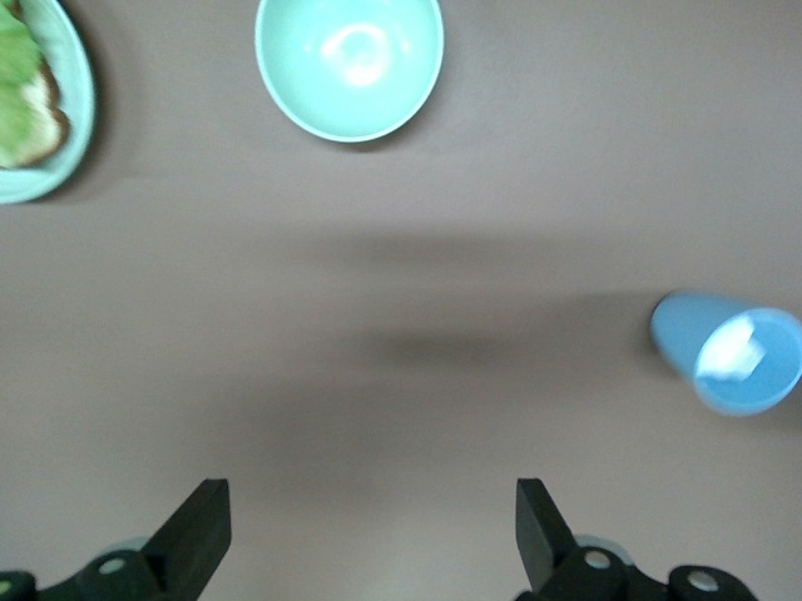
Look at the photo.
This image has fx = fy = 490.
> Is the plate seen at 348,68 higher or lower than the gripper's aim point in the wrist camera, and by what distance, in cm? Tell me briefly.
That's 23.3 cm up, gripper frame.
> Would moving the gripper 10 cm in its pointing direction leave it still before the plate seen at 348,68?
yes
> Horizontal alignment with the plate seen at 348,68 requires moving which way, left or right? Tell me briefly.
The answer is left.
